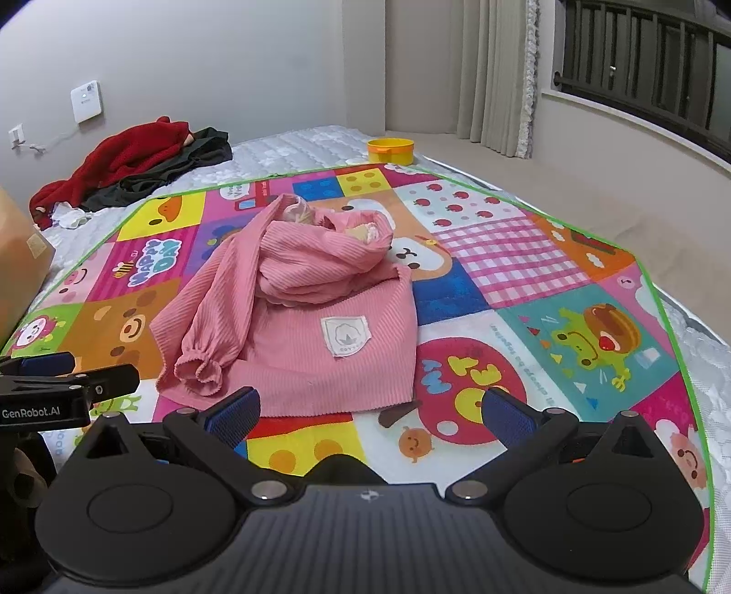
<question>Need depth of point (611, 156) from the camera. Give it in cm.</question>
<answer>102.1</answer>
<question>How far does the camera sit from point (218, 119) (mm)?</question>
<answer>1174</answer>
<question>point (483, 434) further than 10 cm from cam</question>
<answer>yep</answer>
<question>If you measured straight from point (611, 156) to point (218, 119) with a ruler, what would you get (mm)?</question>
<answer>1633</answer>
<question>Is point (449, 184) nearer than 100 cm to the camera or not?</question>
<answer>yep</answer>
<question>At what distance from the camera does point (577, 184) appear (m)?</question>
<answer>1.148</answer>
